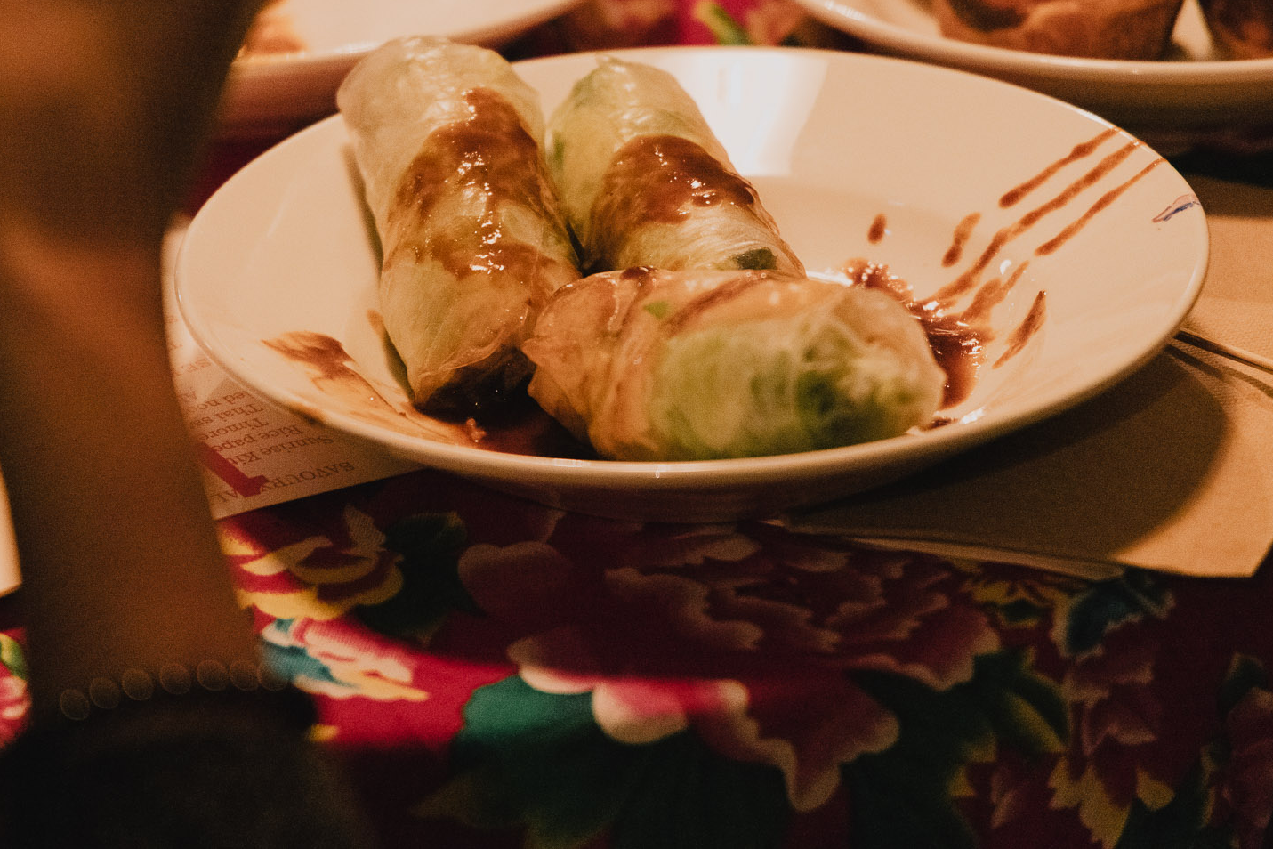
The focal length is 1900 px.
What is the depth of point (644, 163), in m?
0.46
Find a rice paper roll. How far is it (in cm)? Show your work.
Location: (729, 363)
Edges: (526, 351), (941, 370)
Apparent span = √((941 - 526)² + (370 - 351)²) = 415 px
Actual span ≈ 8.3 cm
Depth = focal length · actual span / apparent span = 1900 · 8.3 / 415 = 38.0 cm
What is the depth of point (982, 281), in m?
0.46
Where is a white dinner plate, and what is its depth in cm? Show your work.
Location: (819, 208)
Edges: (185, 318), (1205, 222)
Apparent span = √((1205 - 185)² + (318 - 222)²) = 1025 px
Actual span ≈ 24.6 cm
Depth = focal length · actual span / apparent span = 1900 · 24.6 / 1025 = 45.6 cm
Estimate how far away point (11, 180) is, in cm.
30.9
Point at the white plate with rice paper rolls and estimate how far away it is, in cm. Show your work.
Location: (688, 266)
Edges: (178, 273), (1205, 266)
Apparent span = √((1205 - 178)² + (273 - 266)²) = 1027 px
Actual span ≈ 23.8 cm
Depth = focal length · actual span / apparent span = 1900 · 23.8 / 1027 = 44.0 cm
